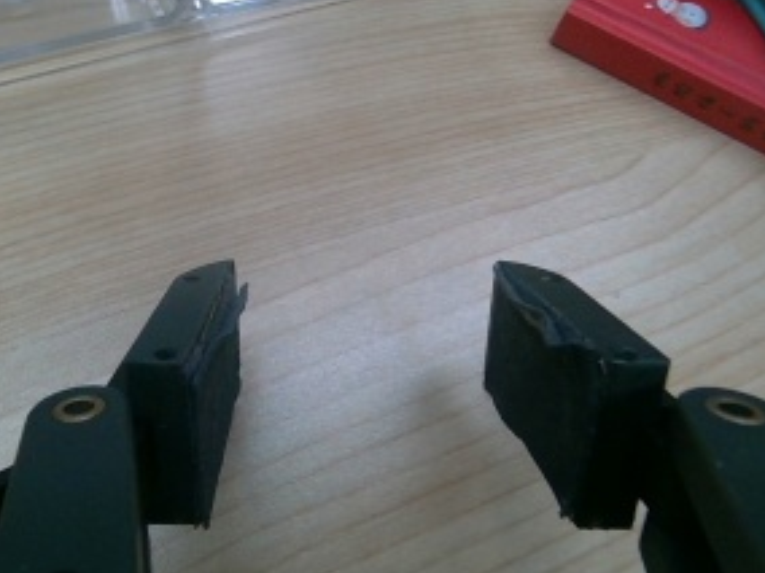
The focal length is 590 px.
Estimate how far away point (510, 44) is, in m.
0.159
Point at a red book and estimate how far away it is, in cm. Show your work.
Pixel: (658, 28)
Opposite edges: (710, 126), (759, 30)
Apparent size = sqrt((759 - 710)**2 + (126 - 30)**2) = 108 px
Real size ~ 2.9 cm
Depth = focal length * real size / apparent size = 590 * 2.9 / 108 = 15.8 cm
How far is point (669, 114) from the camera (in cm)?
15.2
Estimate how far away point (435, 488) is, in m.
0.108
